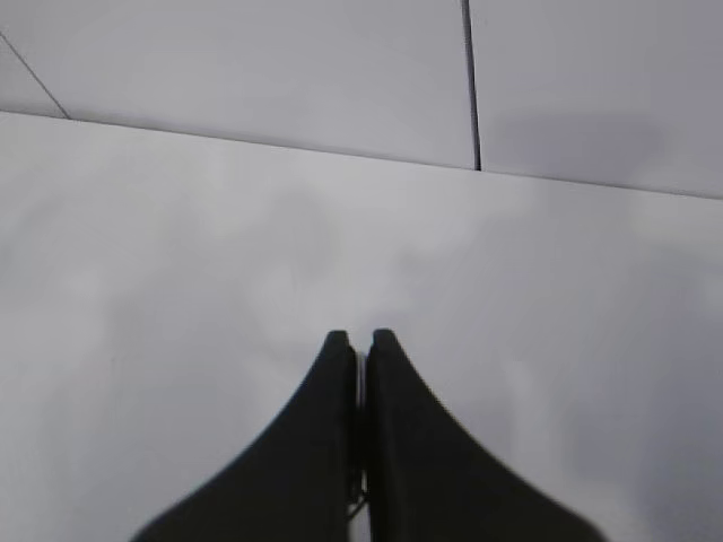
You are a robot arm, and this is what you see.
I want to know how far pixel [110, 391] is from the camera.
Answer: 345 millimetres
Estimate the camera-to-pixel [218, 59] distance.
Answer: 408 millimetres
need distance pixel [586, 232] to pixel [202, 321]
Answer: 245 millimetres
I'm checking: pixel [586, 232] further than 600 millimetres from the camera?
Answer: No
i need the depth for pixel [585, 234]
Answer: 328 millimetres
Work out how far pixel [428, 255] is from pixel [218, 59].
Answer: 214 millimetres
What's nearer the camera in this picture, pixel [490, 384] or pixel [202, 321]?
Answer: Pixel [490, 384]
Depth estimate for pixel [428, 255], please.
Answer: 347 millimetres
